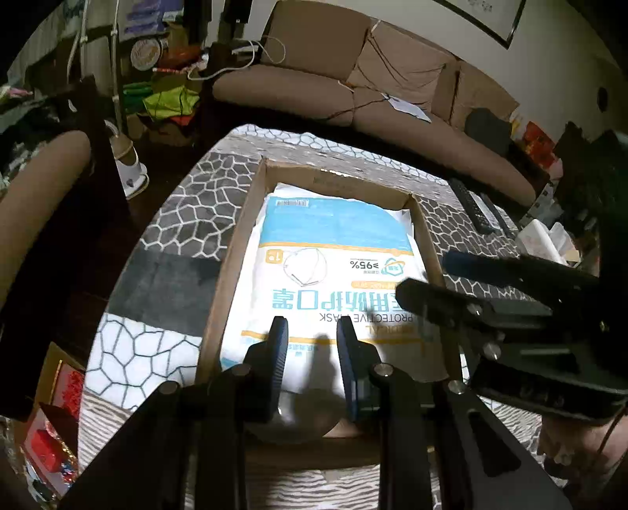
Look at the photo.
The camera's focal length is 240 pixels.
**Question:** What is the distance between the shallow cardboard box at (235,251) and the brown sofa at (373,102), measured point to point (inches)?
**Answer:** 39.2

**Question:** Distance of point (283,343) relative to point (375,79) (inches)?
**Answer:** 54.5

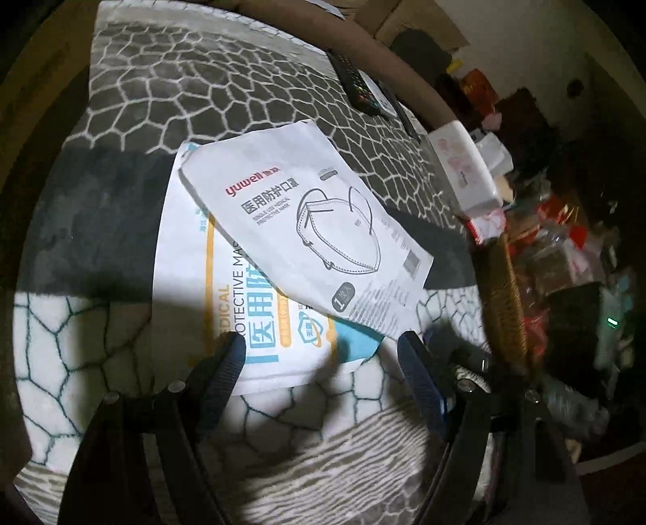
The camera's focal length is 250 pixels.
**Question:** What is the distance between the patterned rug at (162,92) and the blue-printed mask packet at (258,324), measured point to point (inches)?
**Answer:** 7.4

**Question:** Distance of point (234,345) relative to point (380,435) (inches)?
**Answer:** 5.3

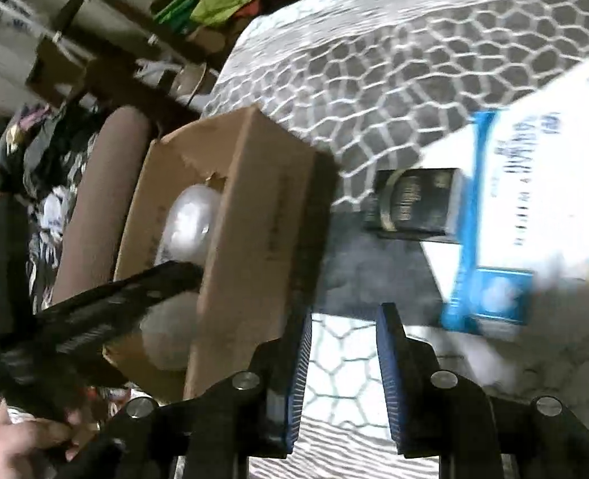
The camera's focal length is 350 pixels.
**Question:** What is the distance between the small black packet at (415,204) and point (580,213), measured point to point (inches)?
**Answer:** 4.6

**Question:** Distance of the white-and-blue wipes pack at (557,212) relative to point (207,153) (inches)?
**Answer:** 12.2

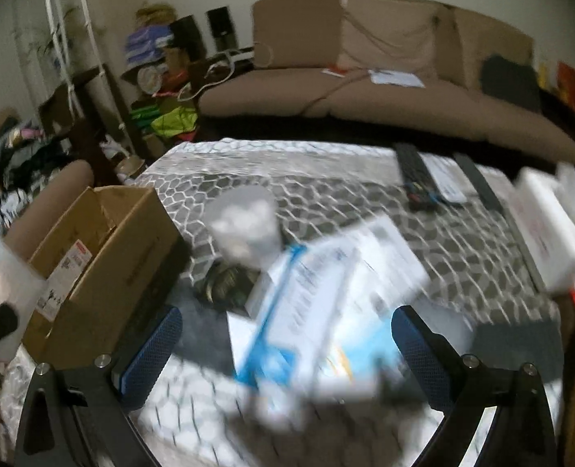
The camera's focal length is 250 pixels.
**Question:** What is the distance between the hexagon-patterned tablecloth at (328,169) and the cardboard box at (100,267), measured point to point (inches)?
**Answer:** 14.4

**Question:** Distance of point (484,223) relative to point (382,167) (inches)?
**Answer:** 7.9

